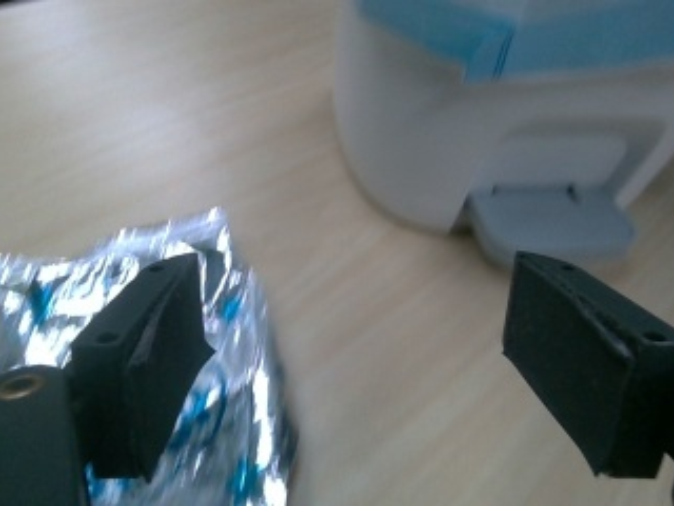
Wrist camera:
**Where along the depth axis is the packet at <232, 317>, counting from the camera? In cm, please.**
17.5 cm

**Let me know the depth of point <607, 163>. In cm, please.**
21.1 cm

